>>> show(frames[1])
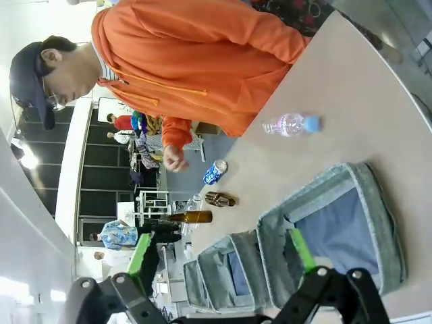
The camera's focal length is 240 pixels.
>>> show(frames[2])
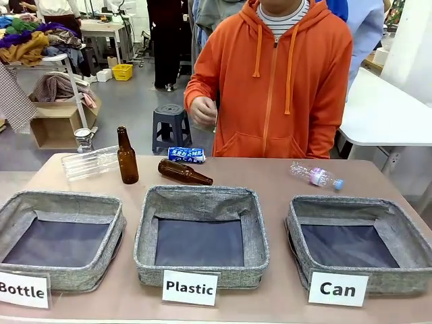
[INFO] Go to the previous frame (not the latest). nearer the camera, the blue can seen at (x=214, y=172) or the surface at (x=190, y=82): the surface at (x=190, y=82)
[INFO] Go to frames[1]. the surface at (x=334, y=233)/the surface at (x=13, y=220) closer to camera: the surface at (x=334, y=233)
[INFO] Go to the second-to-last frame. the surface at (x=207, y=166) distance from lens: 355.7 cm
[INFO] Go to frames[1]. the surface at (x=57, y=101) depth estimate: 55.6 cm
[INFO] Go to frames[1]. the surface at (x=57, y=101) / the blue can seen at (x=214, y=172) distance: 59.4 cm
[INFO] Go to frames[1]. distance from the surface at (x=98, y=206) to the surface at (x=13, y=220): 418.0 cm
